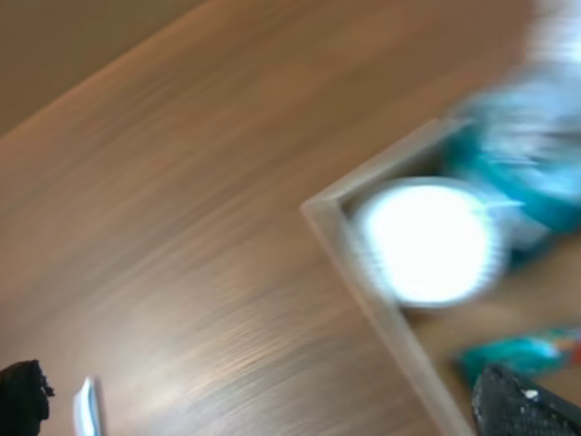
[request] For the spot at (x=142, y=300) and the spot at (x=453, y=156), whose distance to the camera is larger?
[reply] the spot at (x=142, y=300)
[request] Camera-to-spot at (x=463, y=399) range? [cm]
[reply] 31.1 cm
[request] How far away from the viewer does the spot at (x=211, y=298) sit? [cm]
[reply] 38.1 cm
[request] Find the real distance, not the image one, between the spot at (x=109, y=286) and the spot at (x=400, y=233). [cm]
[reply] 28.0 cm
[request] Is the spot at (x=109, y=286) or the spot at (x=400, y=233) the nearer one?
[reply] the spot at (x=400, y=233)
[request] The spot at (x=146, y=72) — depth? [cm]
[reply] 48.5 cm
